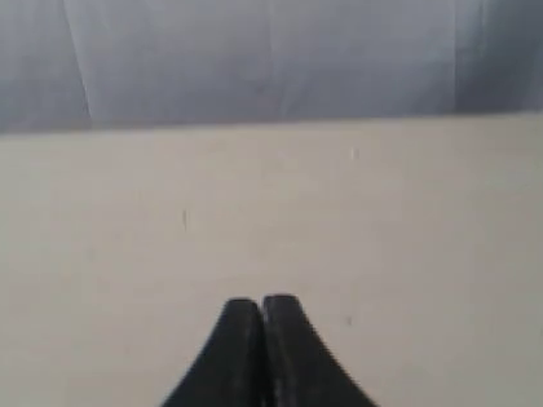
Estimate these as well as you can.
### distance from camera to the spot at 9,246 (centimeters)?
Looks like 51.4 centimeters.

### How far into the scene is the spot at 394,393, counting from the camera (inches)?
I'd say 14.5 inches.

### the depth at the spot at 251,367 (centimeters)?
I'd say 9.2 centimeters.

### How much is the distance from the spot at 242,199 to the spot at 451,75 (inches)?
Looks like 13.9 inches.

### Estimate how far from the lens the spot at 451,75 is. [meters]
It's roughly 0.770 meters from the lens.

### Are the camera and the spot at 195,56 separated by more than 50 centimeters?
Yes

